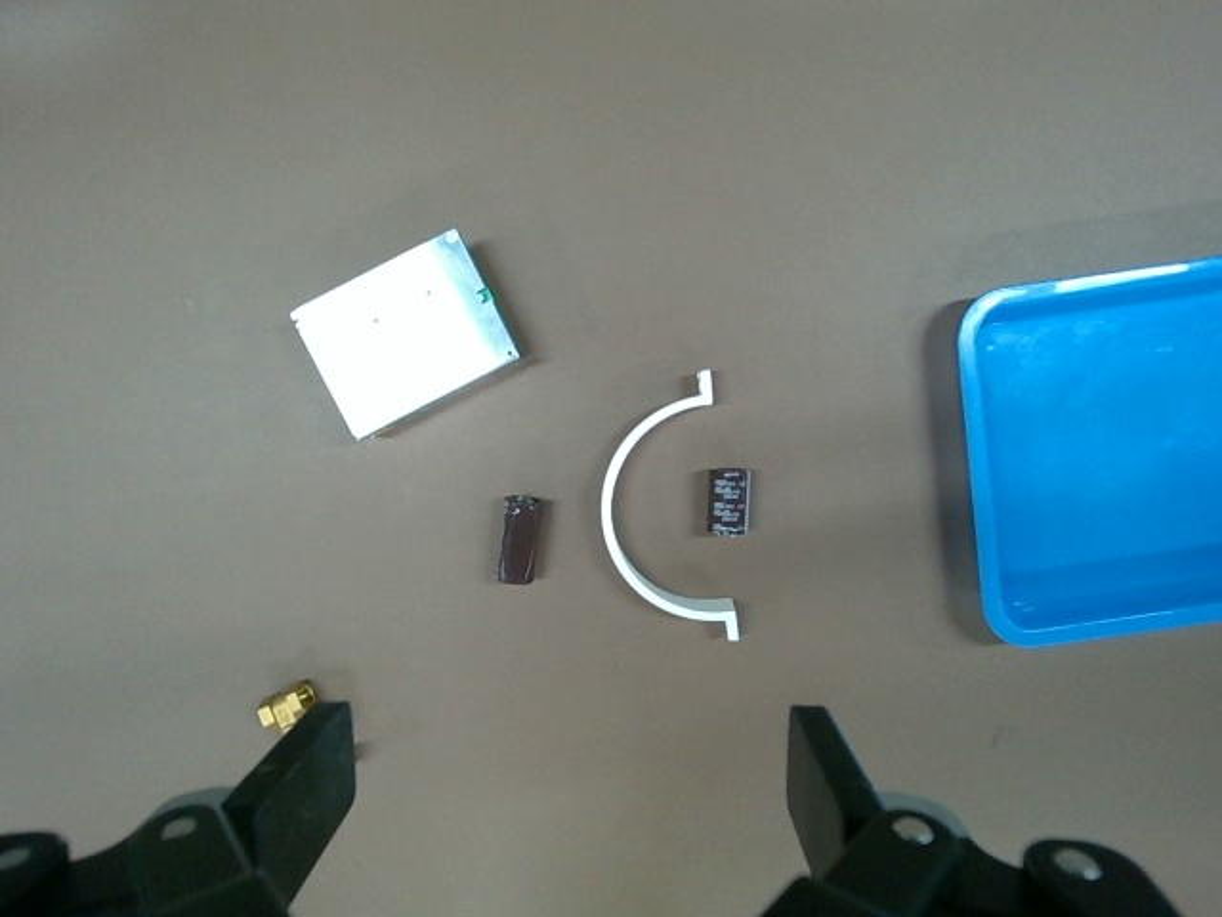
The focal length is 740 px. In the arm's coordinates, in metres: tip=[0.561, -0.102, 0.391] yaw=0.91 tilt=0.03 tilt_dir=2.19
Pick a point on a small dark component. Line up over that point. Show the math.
Small dark component: at (524, 511)
Where the gripper would land: (599, 520)
Offset right in the picture ≈ -0.054 m
Offset up in the picture ≈ 0.010 m
Picture right, in the arm's axes = (cos(yaw), sin(yaw)) = (cos(0.91), sin(0.91)) = (0.614, 0.790)
Picture up, in the arm's axes = (-sin(yaw), cos(yaw)) = (-0.790, 0.614)
Move = offset right × picture right + offset up × picture up = -0.054 × (0.614, 0.790) + 0.010 × (-0.790, 0.614) = (-0.041, -0.037) m
Target = tip + move = (0.561, -0.102) + (-0.041, -0.037) = (0.520, -0.139) m
Length of the move = √((-0.041)² + (-0.037)²) = 0.055 m
Lined up before moving (within 0.02 m)? 0.055 ≥ 0.02, so no
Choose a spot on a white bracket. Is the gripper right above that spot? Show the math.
White bracket: at (697, 610)
Where the gripper would land: (599, 520)
Offset right in the picture ≈ 0.071 m
Offset up in the picture ≈ -0.067 m
Picture right, in the arm's axes = (cos(yaw), sin(yaw)) = (cos(0.91), sin(0.91)) = (0.614, 0.790)
Picture up, in the arm's axes = (-sin(yaw), cos(yaw)) = (-0.790, 0.614)
Move = offset right × picture right + offset up × picture up = 0.071 × (0.614, 0.790) + (-0.067) × (-0.790, 0.614) = (0.097, 0.015) m
Target = tip + move = (0.561, -0.102) + (0.097, 0.015) = (0.658, -0.087) m
Length of the move = √(0.097² + 0.015²) = 0.098 m
Lined up (within 0.02 m)? 0.098 ≥ 0.02, so no
